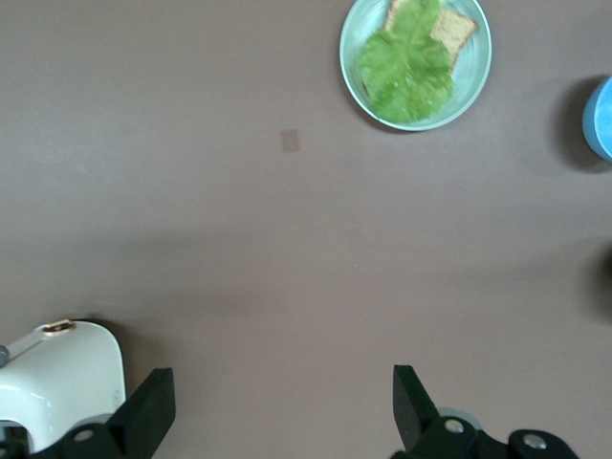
depth from camera for the point at (360, 217)
Answer: That's 53.3 cm.
depth from camera for the point at (550, 142)
Answer: 52.2 cm.
How far into the scene is the point at (361, 229), counting from the camera?
Answer: The point at (361, 229) sits about 53.5 cm away.
